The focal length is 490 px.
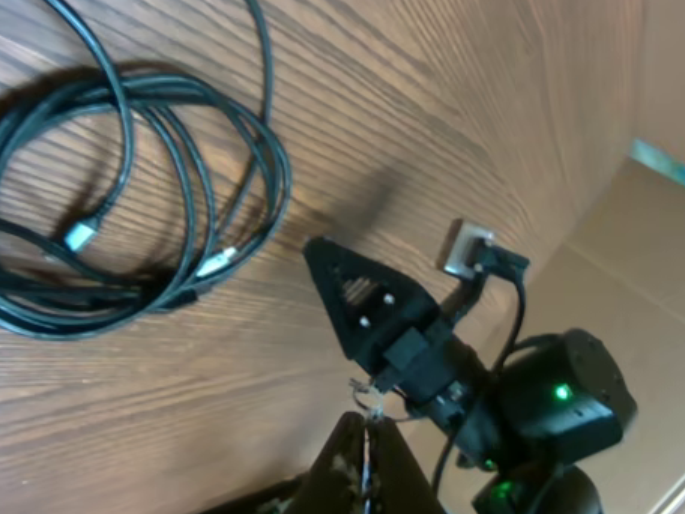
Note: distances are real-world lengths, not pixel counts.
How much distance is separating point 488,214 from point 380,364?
333mm

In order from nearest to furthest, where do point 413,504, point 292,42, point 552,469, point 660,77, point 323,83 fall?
point 413,504 → point 292,42 → point 323,83 → point 552,469 → point 660,77

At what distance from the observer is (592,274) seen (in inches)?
36.08

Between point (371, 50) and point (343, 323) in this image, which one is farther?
point (343, 323)

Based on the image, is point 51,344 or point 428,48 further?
point 428,48

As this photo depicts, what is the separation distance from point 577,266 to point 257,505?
0.72m

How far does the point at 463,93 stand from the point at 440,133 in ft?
0.12

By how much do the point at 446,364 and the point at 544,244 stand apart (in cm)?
61.9

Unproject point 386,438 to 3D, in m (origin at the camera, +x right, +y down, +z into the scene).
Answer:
(0.007, 0.030, 0.080)

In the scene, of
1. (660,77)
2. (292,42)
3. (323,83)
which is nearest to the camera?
(292,42)

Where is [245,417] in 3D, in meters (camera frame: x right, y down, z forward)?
(-0.090, 0.150, 0.459)

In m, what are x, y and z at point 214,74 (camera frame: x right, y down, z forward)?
(-0.060, -0.085, 0.233)

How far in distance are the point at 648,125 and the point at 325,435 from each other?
0.72 meters

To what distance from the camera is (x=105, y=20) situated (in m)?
0.19

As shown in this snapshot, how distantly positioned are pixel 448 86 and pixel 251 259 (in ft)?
0.64

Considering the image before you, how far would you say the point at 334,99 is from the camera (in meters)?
0.30

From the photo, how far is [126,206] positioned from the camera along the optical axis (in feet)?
0.80

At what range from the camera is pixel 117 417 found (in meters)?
0.34

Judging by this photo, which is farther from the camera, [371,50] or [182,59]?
[371,50]

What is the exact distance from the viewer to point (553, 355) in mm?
297

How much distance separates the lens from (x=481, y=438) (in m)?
0.33

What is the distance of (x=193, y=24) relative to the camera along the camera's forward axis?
213mm

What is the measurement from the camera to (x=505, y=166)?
533mm
